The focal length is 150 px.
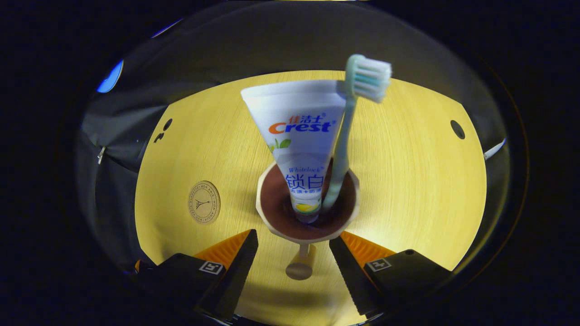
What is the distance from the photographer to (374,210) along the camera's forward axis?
0.167 metres

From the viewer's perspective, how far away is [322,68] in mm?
249

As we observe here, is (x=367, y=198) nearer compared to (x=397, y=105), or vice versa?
(x=367, y=198)

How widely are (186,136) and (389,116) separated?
457 millimetres

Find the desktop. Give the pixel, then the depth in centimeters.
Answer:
(408, 180), 16.4 centimeters

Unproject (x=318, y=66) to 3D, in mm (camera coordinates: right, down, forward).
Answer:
(61, -249, 243)

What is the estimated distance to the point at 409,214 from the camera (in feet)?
0.487

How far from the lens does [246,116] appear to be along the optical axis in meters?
0.266

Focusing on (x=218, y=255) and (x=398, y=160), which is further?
(x=398, y=160)

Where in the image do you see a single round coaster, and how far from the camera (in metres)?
(204, 202), 0.229 metres

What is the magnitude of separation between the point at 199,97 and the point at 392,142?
0.524 metres

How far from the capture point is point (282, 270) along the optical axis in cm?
16.7

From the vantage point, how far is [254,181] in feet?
0.721

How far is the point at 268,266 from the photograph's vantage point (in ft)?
0.568

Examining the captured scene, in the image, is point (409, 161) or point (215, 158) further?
point (215, 158)

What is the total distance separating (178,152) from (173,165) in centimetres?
4.0

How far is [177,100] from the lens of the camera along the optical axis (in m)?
0.395

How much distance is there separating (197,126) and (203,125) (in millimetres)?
27

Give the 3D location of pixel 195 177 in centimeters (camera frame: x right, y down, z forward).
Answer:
(-19.3, 2.4, 25.3)
